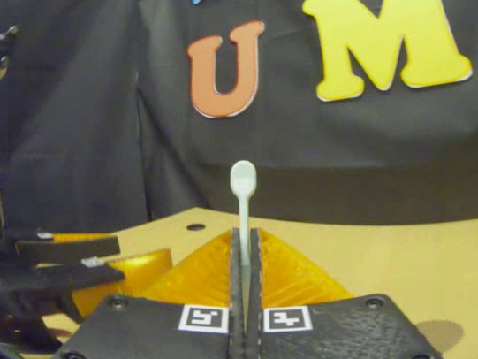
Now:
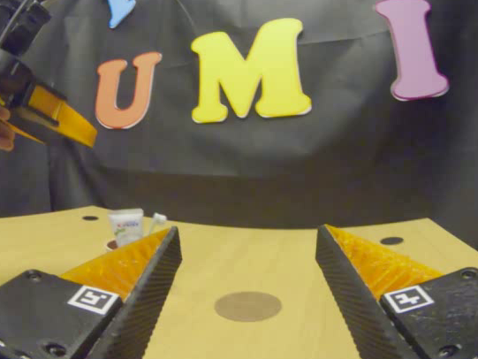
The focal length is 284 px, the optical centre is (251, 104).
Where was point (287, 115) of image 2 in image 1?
[443, 83]
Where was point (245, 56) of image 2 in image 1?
[376, 12]
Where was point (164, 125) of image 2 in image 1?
[281, 108]
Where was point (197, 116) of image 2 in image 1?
[324, 93]
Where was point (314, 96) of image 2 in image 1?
[473, 57]
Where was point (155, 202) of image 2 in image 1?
[278, 203]
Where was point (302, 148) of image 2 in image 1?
[465, 125]
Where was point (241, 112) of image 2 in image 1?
[383, 83]
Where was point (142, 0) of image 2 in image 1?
out of view
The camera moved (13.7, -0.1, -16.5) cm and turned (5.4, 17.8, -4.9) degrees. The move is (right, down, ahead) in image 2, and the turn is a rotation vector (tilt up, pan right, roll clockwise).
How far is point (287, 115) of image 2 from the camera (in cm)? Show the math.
In image 1: (443, 83)
Lens distortion: too large to triangulate
Depth ≈ 73.0 cm
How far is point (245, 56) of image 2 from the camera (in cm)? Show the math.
In image 1: (376, 12)
Lens distortion: too large to triangulate
Depth ≈ 83.4 cm
